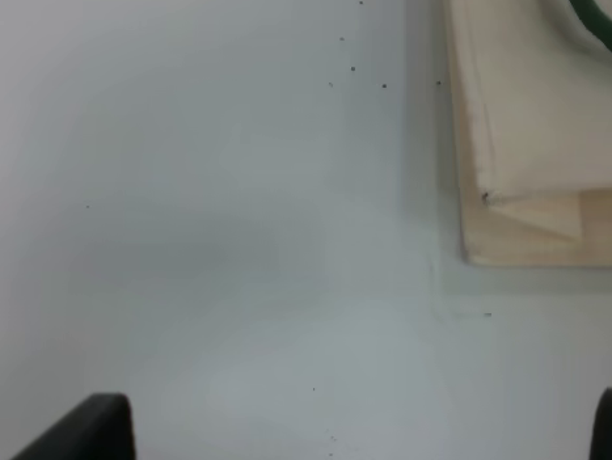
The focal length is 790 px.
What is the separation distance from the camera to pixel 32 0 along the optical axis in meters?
0.531

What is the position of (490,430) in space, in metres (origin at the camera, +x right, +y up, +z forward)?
(0.087, -0.094, 0.369)

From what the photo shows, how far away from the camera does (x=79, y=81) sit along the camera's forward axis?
1.608 ft

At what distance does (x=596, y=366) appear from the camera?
38.3 centimetres

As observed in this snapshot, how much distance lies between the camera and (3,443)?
0.370 meters

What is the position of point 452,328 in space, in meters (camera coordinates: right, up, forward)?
(0.074, -0.050, 0.398)

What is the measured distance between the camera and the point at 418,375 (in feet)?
1.262

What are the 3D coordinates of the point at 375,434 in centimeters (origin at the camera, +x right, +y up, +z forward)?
(3.3, -9.6, 36.9)

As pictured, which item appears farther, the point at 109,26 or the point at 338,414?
the point at 109,26

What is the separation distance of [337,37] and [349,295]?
185 millimetres

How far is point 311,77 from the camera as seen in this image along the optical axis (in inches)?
19.25

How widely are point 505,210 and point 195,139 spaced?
0.613ft

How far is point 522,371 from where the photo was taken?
384 millimetres

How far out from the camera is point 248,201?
440 millimetres

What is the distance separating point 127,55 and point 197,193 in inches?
4.55

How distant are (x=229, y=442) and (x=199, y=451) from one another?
14 millimetres

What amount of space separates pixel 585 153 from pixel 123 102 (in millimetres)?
264

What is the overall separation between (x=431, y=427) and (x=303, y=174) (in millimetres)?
159

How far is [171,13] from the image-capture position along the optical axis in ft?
1.716

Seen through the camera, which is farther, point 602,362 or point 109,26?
point 109,26
